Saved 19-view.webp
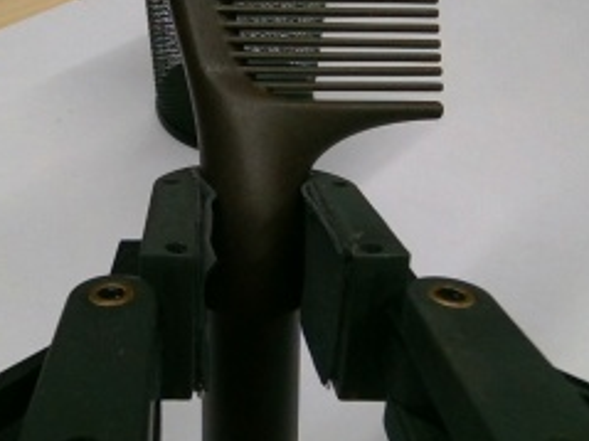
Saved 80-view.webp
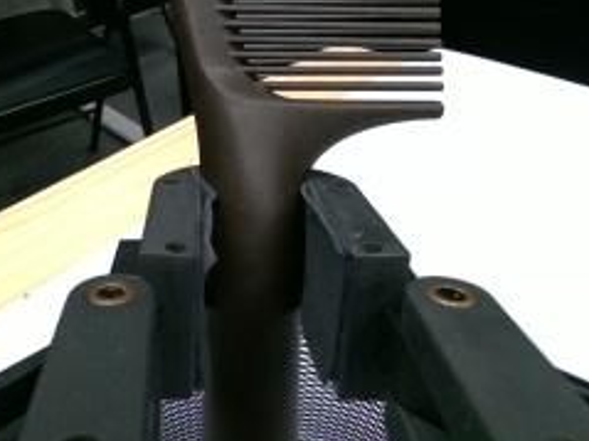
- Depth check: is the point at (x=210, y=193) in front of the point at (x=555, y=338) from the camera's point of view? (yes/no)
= Yes
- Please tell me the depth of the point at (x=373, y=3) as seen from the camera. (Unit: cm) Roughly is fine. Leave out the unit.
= 10
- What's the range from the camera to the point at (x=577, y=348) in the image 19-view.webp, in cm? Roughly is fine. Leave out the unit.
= 21
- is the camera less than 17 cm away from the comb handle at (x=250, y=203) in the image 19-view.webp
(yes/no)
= Yes
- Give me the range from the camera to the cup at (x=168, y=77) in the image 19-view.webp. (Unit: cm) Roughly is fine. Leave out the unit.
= 24
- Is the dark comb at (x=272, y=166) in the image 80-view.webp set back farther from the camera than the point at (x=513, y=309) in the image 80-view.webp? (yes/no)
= No
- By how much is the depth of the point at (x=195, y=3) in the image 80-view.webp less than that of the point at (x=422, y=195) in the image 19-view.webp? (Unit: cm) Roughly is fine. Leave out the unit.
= 15
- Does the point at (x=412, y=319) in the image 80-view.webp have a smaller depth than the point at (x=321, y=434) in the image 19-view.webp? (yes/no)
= Yes
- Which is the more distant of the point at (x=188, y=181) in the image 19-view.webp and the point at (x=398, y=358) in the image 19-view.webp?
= point at (x=188, y=181) in the image 19-view.webp
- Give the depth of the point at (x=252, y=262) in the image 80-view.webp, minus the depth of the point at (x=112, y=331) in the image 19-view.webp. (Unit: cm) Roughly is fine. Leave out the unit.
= 4
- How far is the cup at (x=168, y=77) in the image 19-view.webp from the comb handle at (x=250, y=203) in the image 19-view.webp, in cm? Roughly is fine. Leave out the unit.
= 17
